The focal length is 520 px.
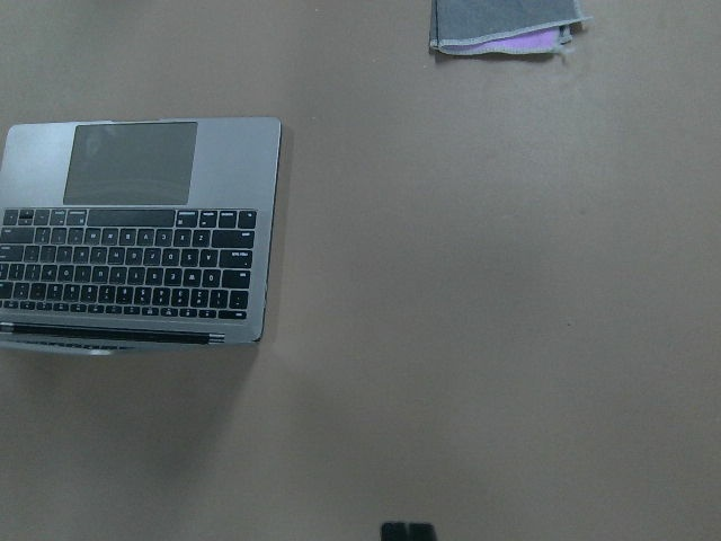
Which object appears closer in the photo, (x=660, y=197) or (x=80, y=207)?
(x=660, y=197)

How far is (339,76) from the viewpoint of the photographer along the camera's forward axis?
0.48 meters

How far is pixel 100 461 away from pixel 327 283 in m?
0.25

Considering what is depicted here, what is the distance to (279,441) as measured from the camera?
17.07 inches

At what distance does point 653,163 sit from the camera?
1.395 ft

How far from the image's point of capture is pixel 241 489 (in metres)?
0.43

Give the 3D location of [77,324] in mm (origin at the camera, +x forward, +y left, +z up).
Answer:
(472, 258, -50)

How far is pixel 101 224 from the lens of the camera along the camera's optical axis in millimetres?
485

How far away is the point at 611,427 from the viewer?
1.299ft

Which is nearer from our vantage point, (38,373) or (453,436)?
(453,436)

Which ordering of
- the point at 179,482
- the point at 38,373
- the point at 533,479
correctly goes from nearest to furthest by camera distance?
the point at 533,479 → the point at 179,482 → the point at 38,373

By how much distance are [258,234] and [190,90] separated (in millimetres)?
169

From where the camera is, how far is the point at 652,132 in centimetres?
43.0

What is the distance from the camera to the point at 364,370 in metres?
0.43

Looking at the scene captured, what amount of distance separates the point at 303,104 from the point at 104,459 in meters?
0.36

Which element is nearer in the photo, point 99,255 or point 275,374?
point 275,374

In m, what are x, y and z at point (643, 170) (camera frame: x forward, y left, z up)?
(0.426, -0.231, 0.080)

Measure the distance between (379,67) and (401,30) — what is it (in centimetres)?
4.1

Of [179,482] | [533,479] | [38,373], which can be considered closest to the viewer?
[533,479]

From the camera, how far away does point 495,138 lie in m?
0.45

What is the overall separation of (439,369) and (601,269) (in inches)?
5.97

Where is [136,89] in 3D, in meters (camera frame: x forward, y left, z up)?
(0.517, 0.223, 0.178)

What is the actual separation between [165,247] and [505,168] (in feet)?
1.01
